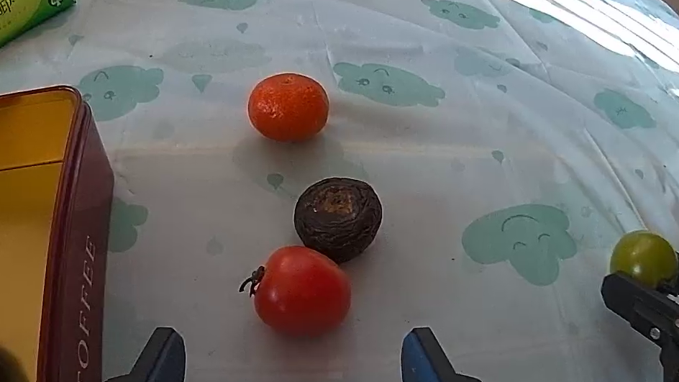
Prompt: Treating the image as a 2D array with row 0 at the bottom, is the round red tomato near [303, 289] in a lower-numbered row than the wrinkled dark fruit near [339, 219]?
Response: yes

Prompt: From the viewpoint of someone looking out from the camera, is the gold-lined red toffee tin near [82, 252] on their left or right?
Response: left

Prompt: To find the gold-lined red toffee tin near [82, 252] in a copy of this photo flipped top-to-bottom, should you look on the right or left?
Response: left

